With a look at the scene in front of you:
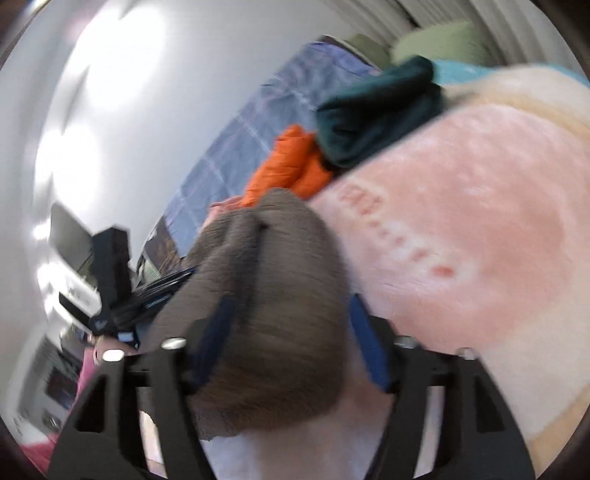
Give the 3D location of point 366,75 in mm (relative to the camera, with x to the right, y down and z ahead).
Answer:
(344, -757, 780)

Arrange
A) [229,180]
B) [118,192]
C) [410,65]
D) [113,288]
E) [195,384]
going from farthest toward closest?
[118,192]
[229,180]
[410,65]
[113,288]
[195,384]

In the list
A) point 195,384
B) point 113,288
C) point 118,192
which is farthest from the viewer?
point 118,192

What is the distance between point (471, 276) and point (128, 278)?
325 mm

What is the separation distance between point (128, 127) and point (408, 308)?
73.61 inches

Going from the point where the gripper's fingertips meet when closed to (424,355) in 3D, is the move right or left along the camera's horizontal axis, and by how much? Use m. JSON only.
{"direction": "right", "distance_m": 0.048}

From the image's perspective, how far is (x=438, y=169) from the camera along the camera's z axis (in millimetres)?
163

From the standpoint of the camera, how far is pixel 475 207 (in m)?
0.116

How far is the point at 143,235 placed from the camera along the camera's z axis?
5.425 ft

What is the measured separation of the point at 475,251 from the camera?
10.5 cm

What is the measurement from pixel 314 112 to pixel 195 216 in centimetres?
114.1

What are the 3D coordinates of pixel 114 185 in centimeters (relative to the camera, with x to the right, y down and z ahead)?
(-145.9, -47.6, 142.1)

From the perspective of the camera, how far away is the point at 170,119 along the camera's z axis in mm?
1186

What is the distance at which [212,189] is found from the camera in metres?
1.212

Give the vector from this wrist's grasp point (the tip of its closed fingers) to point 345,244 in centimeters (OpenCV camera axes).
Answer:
(5.3, -3.5, 9.2)

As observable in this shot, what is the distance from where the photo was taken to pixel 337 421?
0.367 feet

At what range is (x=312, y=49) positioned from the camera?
85.0 centimetres

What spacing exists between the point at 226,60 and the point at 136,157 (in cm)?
93.6

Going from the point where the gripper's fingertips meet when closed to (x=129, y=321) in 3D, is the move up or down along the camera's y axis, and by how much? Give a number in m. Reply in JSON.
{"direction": "down", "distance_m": 0.042}

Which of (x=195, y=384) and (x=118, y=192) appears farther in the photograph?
(x=118, y=192)

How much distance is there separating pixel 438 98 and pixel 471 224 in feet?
0.803

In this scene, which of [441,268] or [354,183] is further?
[354,183]

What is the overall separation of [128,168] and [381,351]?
191.3 centimetres

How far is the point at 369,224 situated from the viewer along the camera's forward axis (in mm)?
204

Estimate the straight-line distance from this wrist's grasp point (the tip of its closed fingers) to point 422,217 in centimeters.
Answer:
11.7

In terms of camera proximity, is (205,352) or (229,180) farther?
(229,180)

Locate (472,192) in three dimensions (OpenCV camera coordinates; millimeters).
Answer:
(132, -36, 123)
